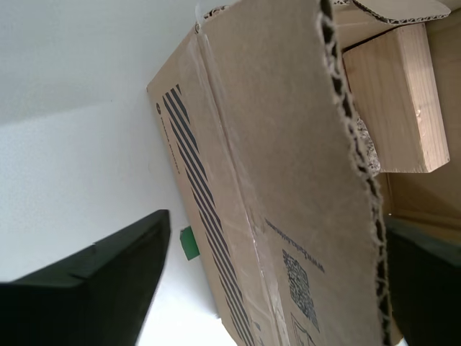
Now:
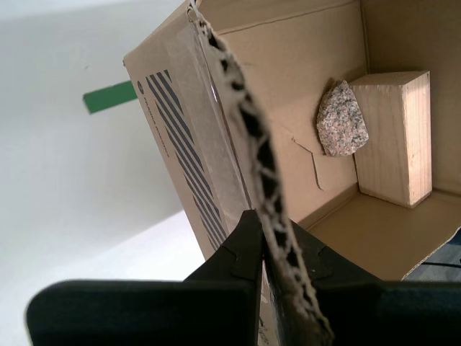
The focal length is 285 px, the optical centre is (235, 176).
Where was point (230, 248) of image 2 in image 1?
on the gripper
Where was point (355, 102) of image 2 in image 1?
[366, 131]
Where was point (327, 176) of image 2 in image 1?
hidden
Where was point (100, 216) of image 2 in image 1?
[115, 223]
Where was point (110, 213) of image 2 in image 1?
[125, 221]
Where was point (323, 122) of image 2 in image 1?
hidden
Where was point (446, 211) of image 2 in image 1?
out of view
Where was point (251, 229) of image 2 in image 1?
on the gripper
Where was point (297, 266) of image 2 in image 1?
on the gripper
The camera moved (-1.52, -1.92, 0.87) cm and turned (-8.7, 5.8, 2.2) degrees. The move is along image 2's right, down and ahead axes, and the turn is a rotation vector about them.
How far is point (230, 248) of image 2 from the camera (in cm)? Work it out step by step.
Same point in image 1: it moves with the camera, so can't triangulate
Depth by eye ≈ 7.2 cm
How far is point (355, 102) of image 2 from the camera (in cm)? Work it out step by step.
Same point in image 1: (366, 131)
Lens distortion: small
Corrected for the turn = (366, 131) rotated by (8.7, -5.8, -2.2) degrees = (334, 83)
Disparity in x = 334 - 355 = -21 px
Pixels from centre = 334 - 235 = 99 px
Depth = (focal length × move right - pixels from centre × move ahead) / disparity = (285 × (-1.52) - 99 × 0.87) / (-21) = (-433.2 - 86.13) / (-21) = -519.33 / (-21) = 24.7 cm
